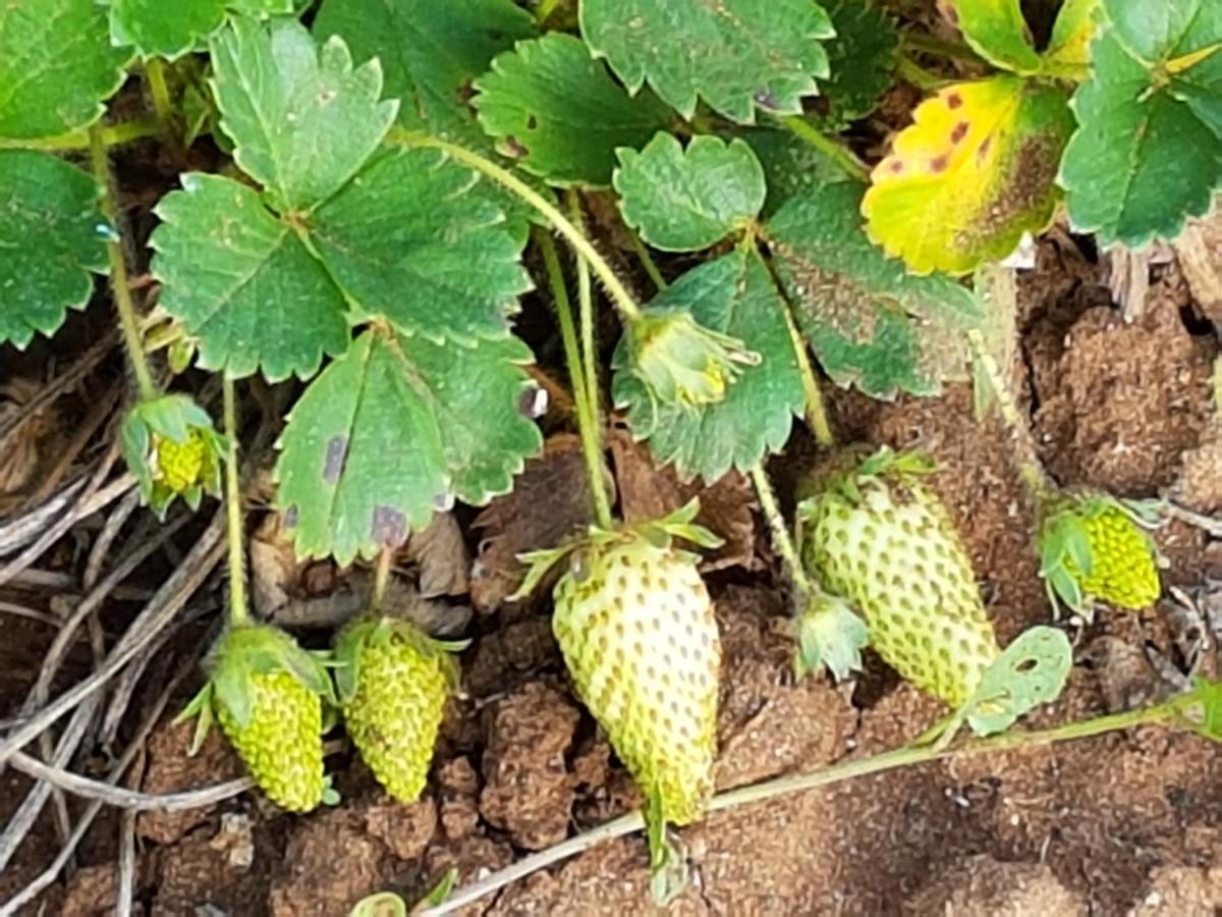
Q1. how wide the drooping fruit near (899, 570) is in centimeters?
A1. Around 1.8 centimetres

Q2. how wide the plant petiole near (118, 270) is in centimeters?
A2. Around 0.2 centimetres

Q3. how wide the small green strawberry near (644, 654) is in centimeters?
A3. Around 2.1 centimetres

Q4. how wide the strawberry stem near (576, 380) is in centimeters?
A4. Around 0.2 centimetres

